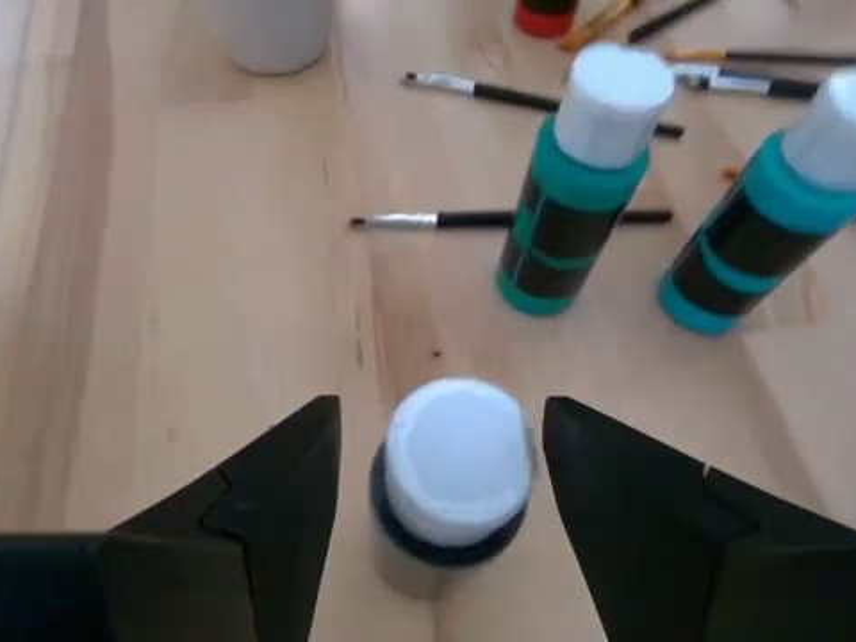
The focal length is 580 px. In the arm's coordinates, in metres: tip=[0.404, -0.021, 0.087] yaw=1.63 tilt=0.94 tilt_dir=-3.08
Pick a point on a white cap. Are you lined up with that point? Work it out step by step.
White cap: at (453, 468)
Going straight down, the gripper lands at: (446, 430)
Offset right in the picture: about 0.002 m
Offset up in the picture: about -0.007 m
Picture right, in the arm's axes = (cos(yaw), sin(yaw)) = (cos(1.63), sin(1.63)) = (-0.059, 0.998)
Picture up, in the arm's axes = (-sin(yaw), cos(yaw)) = (-0.998, -0.059)
Move = offset right * picture right + offset up * picture up = 0.002 * (-0.059, 0.998) + (-0.007) * (-0.998, -0.059) = (0.007, 0.002) m
New position = tip + move = (0.404, -0.021) + (0.007, 0.002) = (0.411, -0.019) m
Length of the move = sqrt(0.007^2 + 0.002^2) = 0.007 m
Lined up (within 0.02 m)? 0.007 < 0.02, so yes
